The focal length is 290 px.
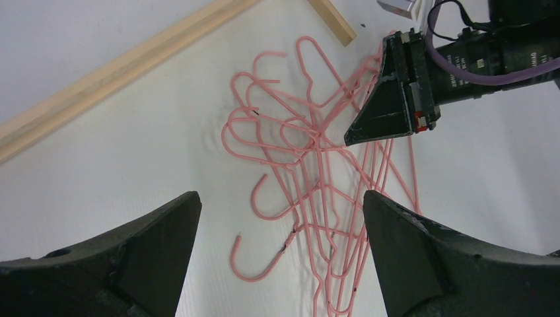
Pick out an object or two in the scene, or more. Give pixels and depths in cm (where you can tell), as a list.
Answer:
- table (131,151): 34.6 cm
- rack (118,71): 32.0 cm
- hangers (310,142)

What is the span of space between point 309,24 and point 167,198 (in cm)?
32.8

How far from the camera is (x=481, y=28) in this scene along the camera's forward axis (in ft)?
0.83

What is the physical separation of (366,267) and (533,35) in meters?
0.32

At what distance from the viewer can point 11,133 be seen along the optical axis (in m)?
0.28

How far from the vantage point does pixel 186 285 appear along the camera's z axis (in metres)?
0.34

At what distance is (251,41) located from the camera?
41.1 centimetres

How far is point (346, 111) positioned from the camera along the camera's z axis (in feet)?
1.43

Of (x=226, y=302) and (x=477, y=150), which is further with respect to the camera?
(x=477, y=150)

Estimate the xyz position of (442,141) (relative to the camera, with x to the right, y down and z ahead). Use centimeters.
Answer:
(26.5, -3.0, 47.7)

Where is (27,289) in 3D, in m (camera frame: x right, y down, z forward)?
(-0.045, 0.023, 0.050)

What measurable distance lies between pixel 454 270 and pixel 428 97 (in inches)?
9.32

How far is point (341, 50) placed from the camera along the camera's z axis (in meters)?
0.45

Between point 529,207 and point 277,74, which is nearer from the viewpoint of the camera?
point 277,74

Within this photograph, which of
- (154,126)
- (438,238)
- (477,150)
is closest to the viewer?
(438,238)

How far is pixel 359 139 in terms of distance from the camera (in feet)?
1.08

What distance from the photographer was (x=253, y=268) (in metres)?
0.36

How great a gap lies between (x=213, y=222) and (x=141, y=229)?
27.7 cm
